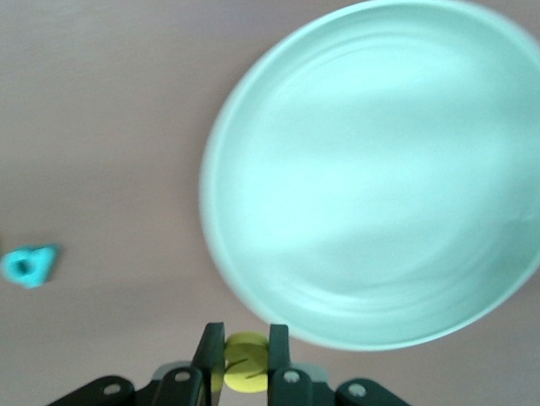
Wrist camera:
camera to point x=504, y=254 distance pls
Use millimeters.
Roughly 234 millimeters
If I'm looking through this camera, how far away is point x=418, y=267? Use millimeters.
Roughly 247 millimeters
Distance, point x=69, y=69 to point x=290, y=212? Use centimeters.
Roughly 14.6 centimeters
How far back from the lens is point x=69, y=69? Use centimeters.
Roughly 21.2 centimeters
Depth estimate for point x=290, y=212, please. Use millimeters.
Roughly 235 millimeters
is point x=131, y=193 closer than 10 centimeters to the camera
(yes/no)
No
